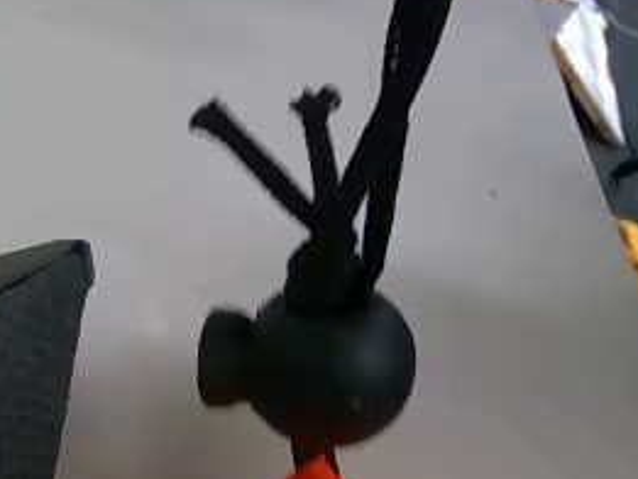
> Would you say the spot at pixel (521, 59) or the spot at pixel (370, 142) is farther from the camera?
spot at pixel (521, 59)
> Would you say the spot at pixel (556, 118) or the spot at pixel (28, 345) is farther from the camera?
spot at pixel (556, 118)
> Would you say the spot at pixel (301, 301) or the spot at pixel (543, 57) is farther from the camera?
spot at pixel (543, 57)
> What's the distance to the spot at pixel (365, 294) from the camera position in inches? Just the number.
4.0
